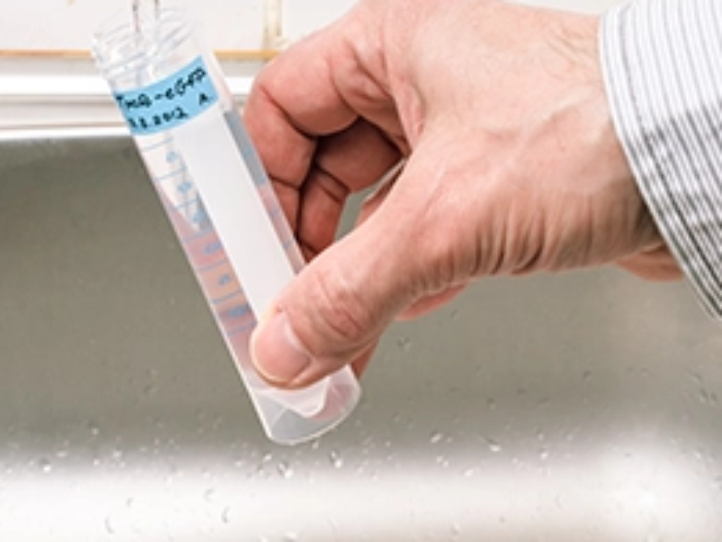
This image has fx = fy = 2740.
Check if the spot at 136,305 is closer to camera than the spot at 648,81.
no
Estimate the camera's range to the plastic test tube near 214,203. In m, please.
Roughly 0.715 m from the viewpoint.
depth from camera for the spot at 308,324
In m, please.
0.677 m.
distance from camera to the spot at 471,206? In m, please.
0.670 m or so.
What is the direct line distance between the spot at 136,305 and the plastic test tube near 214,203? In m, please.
It comes to 0.195 m.
